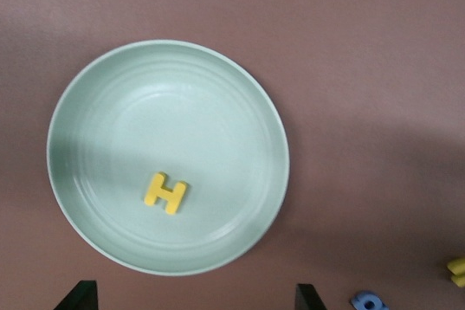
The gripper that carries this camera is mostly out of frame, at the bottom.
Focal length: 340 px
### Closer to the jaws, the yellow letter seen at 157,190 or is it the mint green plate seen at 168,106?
The yellow letter

